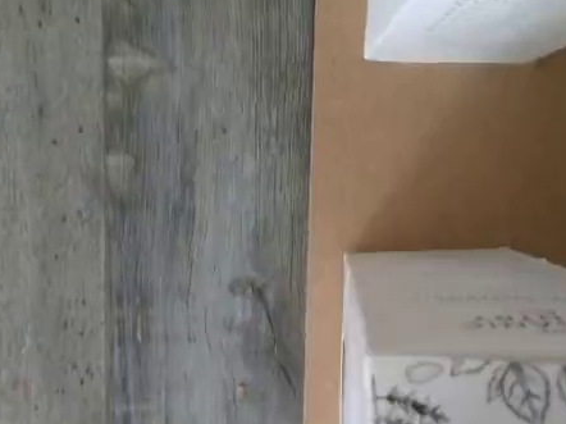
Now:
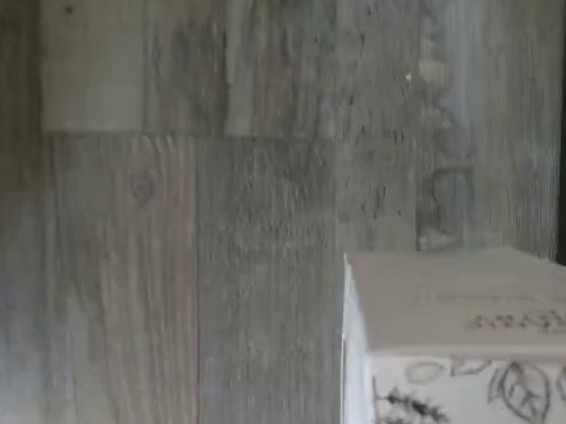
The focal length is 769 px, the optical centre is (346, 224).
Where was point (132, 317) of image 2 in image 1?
out of view
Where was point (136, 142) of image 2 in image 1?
out of view
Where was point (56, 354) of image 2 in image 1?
out of view
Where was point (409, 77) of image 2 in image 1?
out of view
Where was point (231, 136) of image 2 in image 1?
out of view
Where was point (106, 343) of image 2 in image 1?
out of view
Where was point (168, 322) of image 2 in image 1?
out of view
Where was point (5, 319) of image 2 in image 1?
out of view
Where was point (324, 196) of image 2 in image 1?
out of view
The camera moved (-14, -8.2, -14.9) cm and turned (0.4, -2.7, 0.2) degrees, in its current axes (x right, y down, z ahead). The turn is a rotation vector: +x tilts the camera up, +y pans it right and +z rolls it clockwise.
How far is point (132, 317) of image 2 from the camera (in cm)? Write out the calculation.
In image 1: out of view, so can't triangulate
Depth ≈ 50.1 cm
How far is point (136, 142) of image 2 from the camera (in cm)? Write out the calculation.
In image 1: out of view, so can't triangulate
Depth ≈ 49.3 cm
